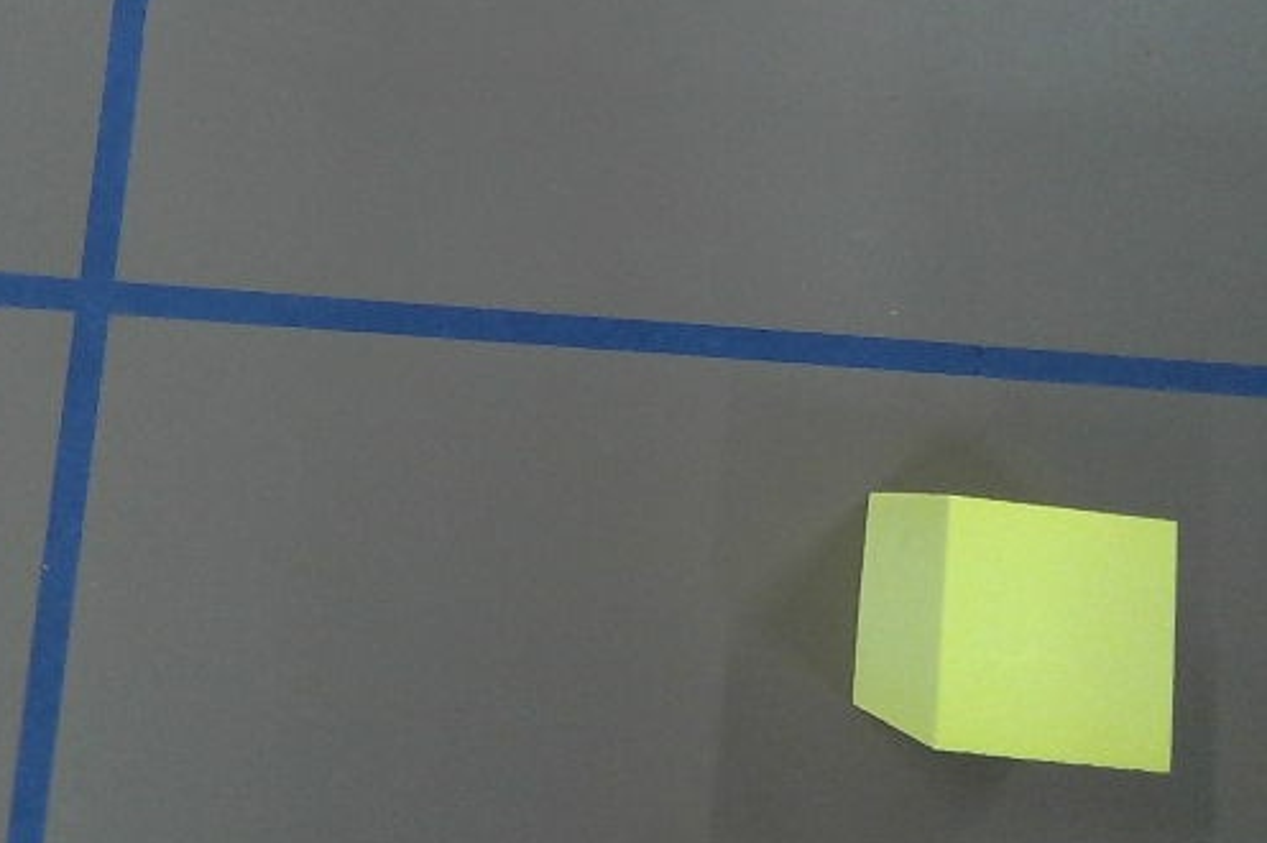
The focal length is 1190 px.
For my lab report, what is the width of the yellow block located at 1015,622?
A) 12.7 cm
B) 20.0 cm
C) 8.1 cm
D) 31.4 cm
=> C)
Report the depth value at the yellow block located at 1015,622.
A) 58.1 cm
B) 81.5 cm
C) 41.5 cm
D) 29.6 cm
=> D)
